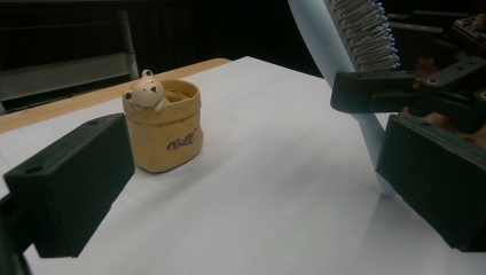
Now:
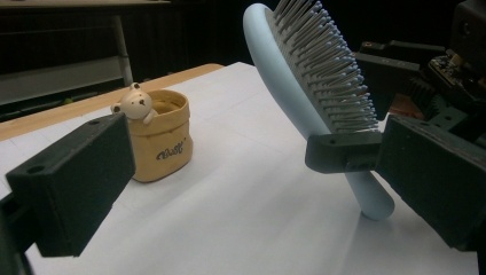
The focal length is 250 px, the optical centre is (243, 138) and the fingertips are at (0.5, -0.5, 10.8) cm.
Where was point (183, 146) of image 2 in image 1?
[194, 136]
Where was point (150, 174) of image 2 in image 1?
[160, 165]
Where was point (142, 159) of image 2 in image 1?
[153, 149]
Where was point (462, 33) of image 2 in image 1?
out of view
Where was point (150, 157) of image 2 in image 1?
[161, 147]
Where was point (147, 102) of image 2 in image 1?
[159, 90]
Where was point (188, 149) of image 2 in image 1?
[199, 140]
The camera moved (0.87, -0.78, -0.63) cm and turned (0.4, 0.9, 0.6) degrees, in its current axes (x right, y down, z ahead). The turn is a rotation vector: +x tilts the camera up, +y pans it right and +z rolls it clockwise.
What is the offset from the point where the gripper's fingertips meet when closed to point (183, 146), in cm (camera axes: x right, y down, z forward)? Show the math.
In image 1: (194, 136)
Lens distortion: small
Without the rotation = (194, 136) rotated by (-0.4, -0.9, -0.6) degrees = (190, 138)
Disparity in y = 138 − 146 = -8 px, too small to triangulate
Estimated depth ≈ 27.8 cm
Right of the camera = (x − centre x) × depth ÷ focal length = (183 − 243) × 27.8 ÷ 250 = -6.7 cm
Down from the camera = (y − centre y) × depth ÷ focal length = (146 − 138) × 27.8 ÷ 250 = 0.9 cm
Offset = (right, down, depth) − fingertips = (-6.7, 0.9, 27.8) − (0.5, -0.5, 10.8) = (-7.2, 1.4, 17.0) cm
Between the fingers? no
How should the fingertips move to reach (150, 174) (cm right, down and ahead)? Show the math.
In image 1: (160, 165)
Lens distortion: small
Without the rotation = (160, 165) rotated by (-0.4, -0.9, -0.6) degrees = (156, 168)
Disparity in x = 156 − 150 = 6 px, too small to triangulate
Estimated depth ≈ 26.1 cm
Right of the camera = (x − centre x) × depth ÷ focal length = (150 − 243) × 26.1 ÷ 250 = -9.7 cm
Down from the camera = (y − centre y) × depth ÷ focal length = (174 − 138) × 26.1 ÷ 250 = 3.8 cm
Offset = (right, down, depth) − fingertips = (-9.7, 3.8, 26.1) − (0.5, -0.5, 10.8) = (-10.2, 4.3, 15.3) cm
Between the fingers? no
